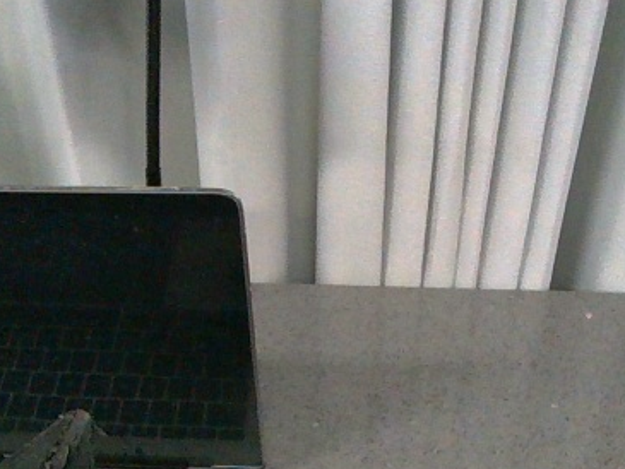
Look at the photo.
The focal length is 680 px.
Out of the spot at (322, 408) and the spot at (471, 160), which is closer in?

The spot at (322, 408)

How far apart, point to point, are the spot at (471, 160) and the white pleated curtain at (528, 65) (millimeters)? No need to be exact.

84 mm

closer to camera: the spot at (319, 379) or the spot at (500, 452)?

The spot at (500, 452)

